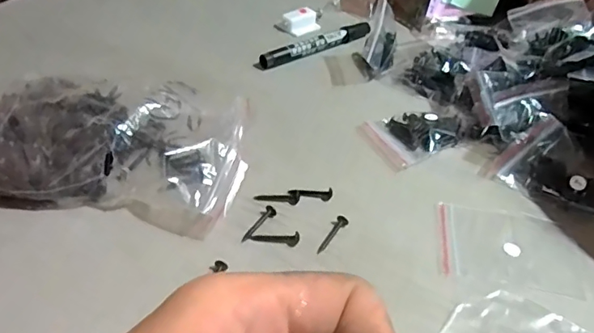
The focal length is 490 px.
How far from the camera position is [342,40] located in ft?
1.619

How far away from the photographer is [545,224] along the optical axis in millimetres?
332

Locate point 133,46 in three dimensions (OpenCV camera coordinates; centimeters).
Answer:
(-14.9, -10.9, 44.4)

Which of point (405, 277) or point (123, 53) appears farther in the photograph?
point (123, 53)

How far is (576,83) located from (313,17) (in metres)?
0.266

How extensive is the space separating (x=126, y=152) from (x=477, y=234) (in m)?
0.230

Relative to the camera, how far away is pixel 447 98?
42.9 centimetres

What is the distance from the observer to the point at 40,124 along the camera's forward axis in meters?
0.301

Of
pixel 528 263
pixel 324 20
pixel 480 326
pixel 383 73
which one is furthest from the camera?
pixel 324 20

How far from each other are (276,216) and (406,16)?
1.161 ft

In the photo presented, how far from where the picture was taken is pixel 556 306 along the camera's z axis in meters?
0.284

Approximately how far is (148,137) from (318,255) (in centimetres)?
12.7

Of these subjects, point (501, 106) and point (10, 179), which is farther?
point (501, 106)

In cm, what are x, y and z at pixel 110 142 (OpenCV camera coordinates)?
(-11.2, -1.4, 29.3)

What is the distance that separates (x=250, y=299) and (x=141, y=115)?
0.192 meters

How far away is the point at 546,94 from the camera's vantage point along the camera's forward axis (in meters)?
0.375

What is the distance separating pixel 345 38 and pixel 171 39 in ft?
0.561

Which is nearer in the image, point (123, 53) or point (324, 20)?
point (123, 53)

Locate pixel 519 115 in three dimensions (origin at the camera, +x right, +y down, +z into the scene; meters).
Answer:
(0.172, -0.040, 0.377)

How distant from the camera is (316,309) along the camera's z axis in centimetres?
15.2

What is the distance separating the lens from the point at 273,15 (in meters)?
0.547

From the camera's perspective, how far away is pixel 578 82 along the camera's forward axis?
0.372 meters

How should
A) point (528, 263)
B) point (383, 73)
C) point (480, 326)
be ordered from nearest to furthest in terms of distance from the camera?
point (480, 326)
point (528, 263)
point (383, 73)
